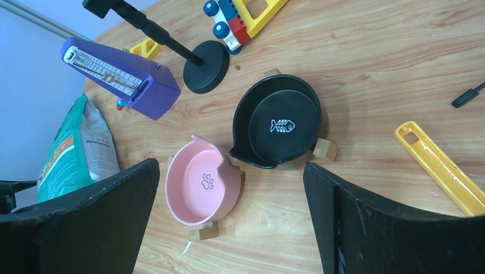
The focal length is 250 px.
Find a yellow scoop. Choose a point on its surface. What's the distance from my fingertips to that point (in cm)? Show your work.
Where the fingertips would meet: pixel (230, 165), depth: about 14.9 cm
Yellow scoop: pixel (440, 168), depth: about 24.5 cm
Ahead = object depth - fingertip depth = 24.5 - 14.9 = 9.6 cm
Right of the fingertips: about 20.8 cm
Down from the fingertips: about 1.5 cm
Total distance = sqrt(ahead^2 + right^2 + down^2) = sqrt(9.6^2 + 20.8^2 + 1.5^2) = 23.0 cm
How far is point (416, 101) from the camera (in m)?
0.28
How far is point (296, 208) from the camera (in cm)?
32.9
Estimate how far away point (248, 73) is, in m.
0.43
